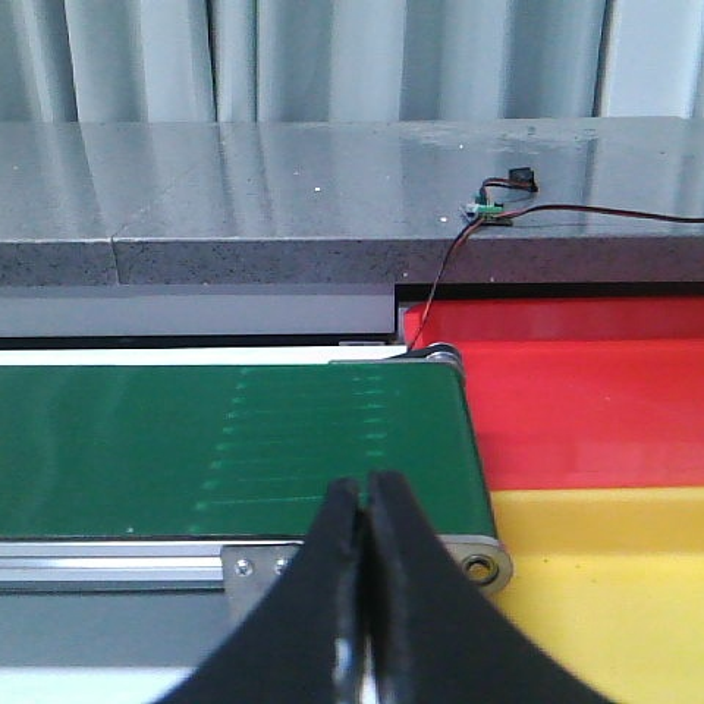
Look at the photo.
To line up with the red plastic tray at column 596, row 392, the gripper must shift right.
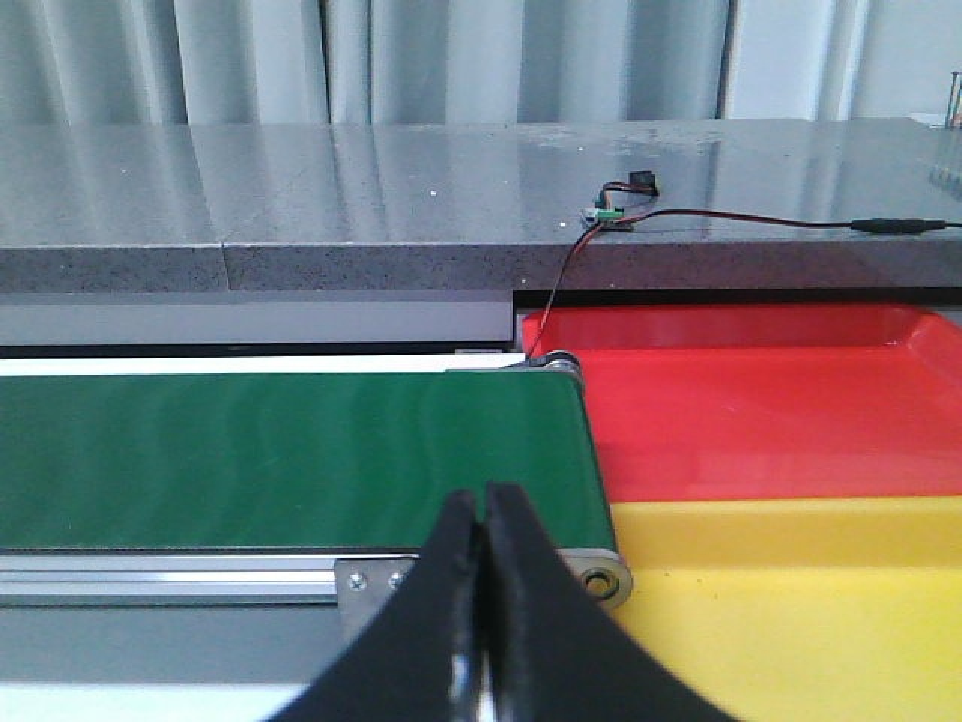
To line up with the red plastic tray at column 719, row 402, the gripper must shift right.
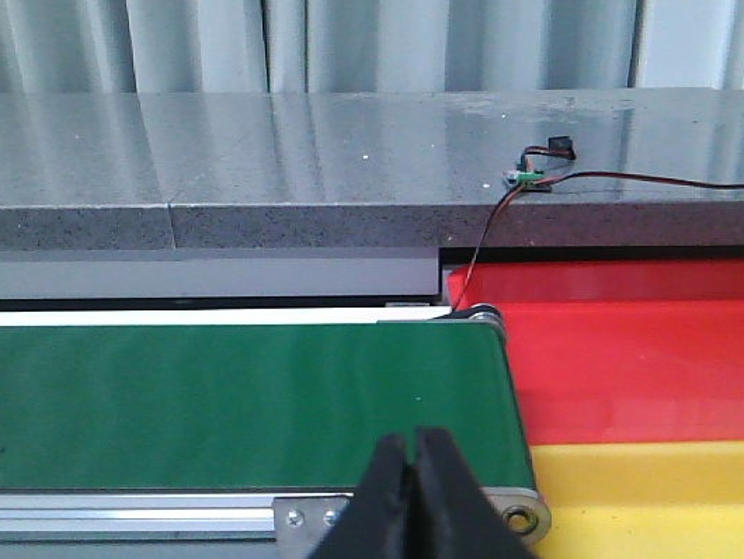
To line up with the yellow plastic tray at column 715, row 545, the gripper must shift right.
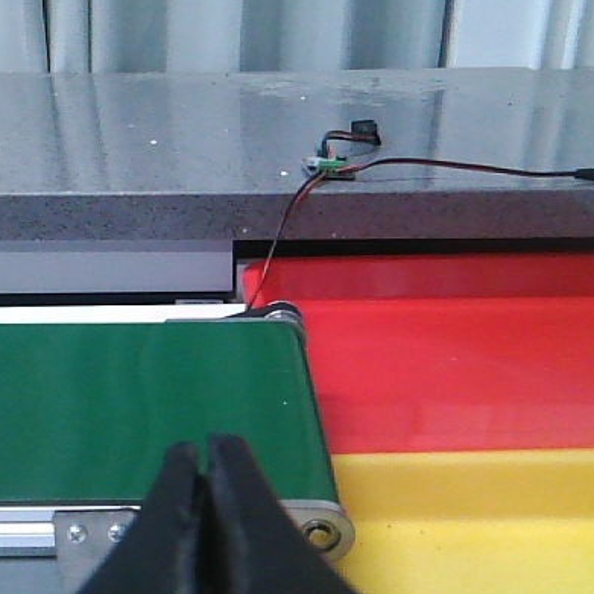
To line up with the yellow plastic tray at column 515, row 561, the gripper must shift right.
